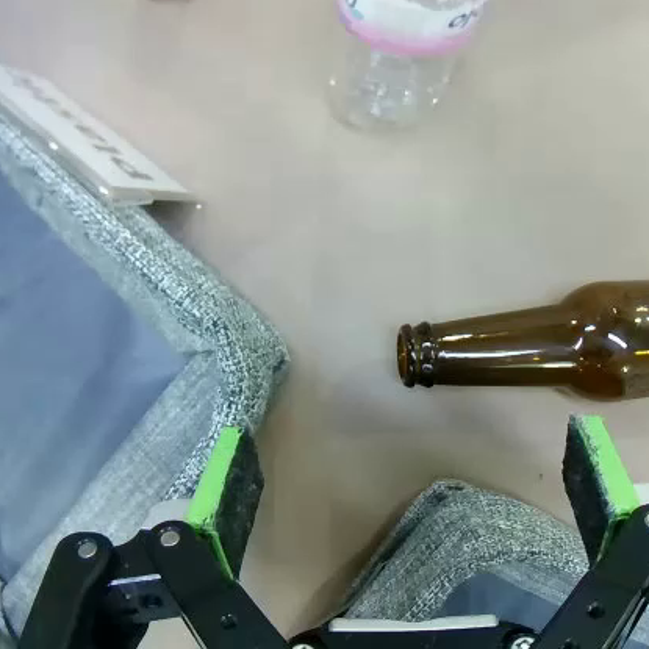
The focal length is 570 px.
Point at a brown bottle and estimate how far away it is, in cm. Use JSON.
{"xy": [623, 340], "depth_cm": 22.6}
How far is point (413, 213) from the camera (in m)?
0.268
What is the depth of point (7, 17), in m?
0.249
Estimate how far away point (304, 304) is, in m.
0.255
